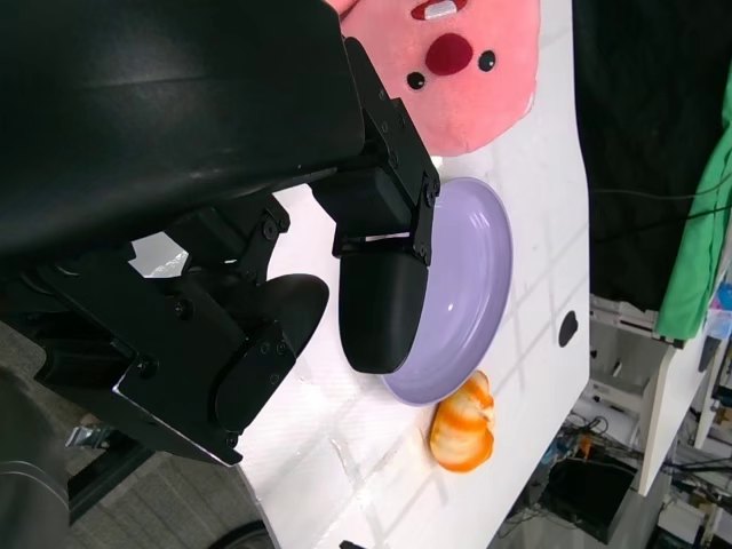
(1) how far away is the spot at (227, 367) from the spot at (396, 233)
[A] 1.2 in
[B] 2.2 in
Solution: B
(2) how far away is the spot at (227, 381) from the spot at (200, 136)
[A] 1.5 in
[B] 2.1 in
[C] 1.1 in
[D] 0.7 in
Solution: B
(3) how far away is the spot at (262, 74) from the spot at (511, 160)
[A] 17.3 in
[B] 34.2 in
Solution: A
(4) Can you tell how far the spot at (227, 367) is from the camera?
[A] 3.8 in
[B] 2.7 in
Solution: A
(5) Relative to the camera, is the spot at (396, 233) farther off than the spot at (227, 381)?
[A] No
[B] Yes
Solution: B
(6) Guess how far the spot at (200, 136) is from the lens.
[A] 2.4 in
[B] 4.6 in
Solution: A
